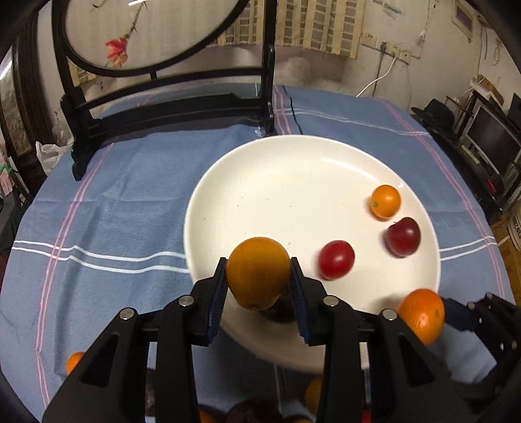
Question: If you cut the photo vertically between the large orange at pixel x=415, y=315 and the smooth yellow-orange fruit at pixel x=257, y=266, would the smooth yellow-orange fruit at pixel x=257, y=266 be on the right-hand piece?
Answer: no

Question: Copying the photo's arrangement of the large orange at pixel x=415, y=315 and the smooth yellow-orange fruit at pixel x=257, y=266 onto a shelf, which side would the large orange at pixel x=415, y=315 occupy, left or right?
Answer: right

